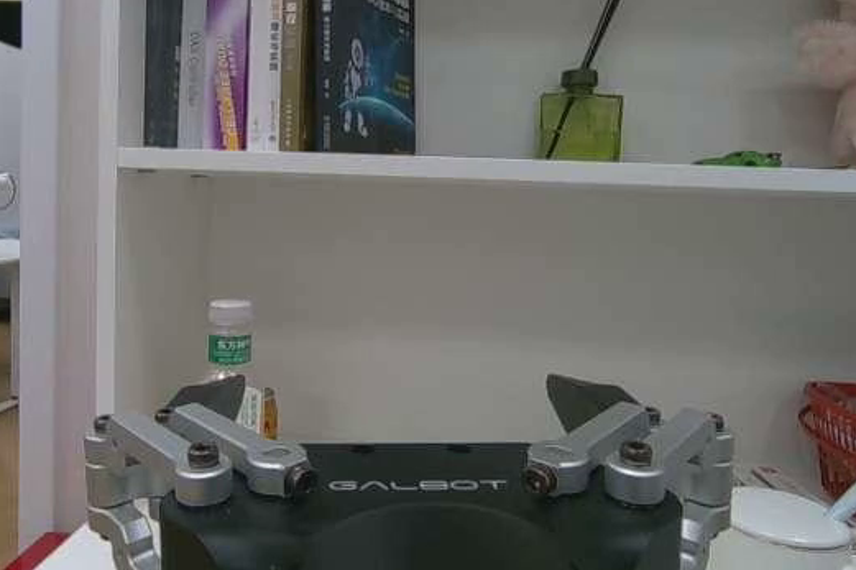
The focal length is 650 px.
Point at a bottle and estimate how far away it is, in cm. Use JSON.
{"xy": [579, 119], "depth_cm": 72.8}
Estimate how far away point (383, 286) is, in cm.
80.2
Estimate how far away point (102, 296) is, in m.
0.538
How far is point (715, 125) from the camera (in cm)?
74.9
